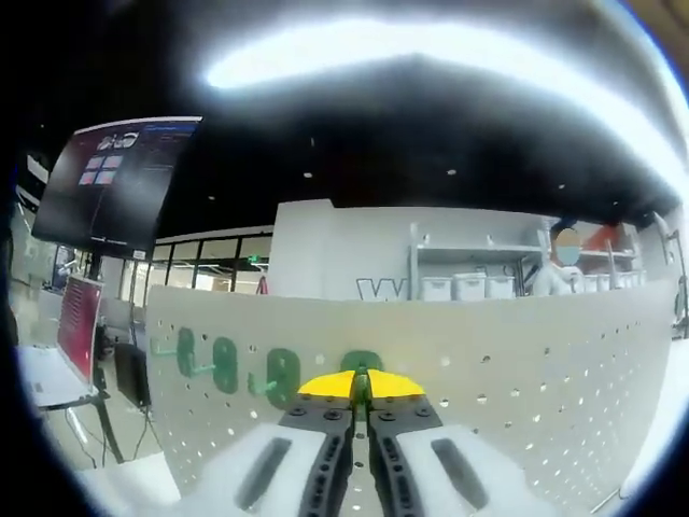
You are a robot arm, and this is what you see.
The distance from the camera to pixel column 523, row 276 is 94.2 in.
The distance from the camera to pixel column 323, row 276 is 105.3 in.
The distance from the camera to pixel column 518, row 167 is 77.1 in.
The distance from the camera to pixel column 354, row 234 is 113.1 in.
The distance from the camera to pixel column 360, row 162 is 89.5 in.
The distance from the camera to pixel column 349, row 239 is 112.5 in.
